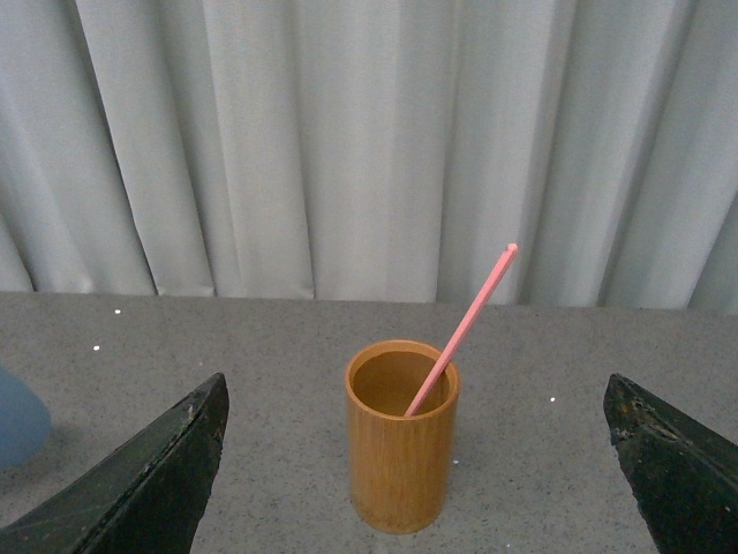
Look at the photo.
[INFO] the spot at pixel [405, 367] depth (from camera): 35.8 centimetres
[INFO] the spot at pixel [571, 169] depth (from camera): 57.9 centimetres
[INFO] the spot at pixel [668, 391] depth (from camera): 48.8 centimetres
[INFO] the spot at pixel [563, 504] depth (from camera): 37.6 centimetres
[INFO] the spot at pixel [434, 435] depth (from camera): 30.3 centimetres
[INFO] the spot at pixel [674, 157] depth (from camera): 56.5 centimetres
